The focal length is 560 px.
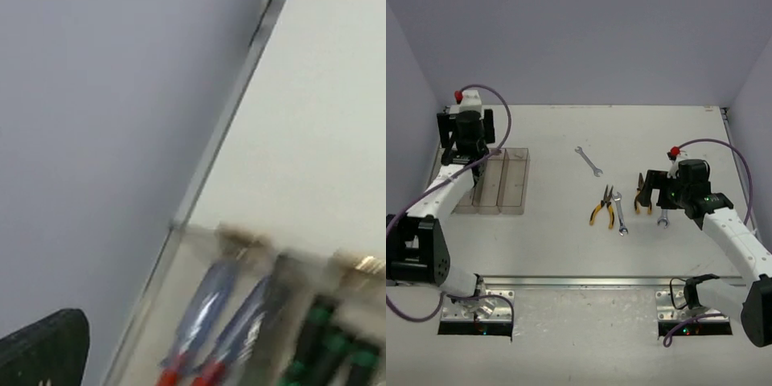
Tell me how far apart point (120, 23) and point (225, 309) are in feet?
0.70

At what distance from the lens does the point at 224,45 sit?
510 mm

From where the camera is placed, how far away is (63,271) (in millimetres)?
410

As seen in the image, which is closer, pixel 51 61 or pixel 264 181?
pixel 51 61

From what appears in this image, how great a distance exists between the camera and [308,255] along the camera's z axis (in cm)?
39.3

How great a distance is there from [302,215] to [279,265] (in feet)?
0.14

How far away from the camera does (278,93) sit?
48.4cm

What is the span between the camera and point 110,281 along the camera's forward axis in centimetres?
44.7

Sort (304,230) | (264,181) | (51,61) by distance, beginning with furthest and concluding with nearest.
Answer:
(264,181) → (304,230) → (51,61)

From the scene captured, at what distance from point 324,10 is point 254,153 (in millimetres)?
154

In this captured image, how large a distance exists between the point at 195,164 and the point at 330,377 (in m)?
0.23

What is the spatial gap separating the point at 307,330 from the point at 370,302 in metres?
0.05

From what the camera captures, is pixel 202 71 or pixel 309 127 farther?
pixel 202 71

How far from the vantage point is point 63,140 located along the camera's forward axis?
390 millimetres

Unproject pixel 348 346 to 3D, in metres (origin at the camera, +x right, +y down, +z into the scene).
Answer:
(0.101, 0.100, 0.346)

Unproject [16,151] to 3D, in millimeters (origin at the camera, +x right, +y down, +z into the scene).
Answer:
(-106, -24, 363)

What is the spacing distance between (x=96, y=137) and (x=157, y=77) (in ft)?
0.25

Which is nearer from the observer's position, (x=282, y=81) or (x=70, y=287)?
(x=70, y=287)

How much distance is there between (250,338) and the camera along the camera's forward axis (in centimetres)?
36.8

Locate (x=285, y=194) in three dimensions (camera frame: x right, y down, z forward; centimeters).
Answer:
(7.2, 0.1, 42.9)

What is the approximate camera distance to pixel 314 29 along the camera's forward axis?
50.4 centimetres

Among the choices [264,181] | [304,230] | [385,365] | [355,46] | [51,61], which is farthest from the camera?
[355,46]

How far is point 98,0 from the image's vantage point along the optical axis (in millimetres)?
392
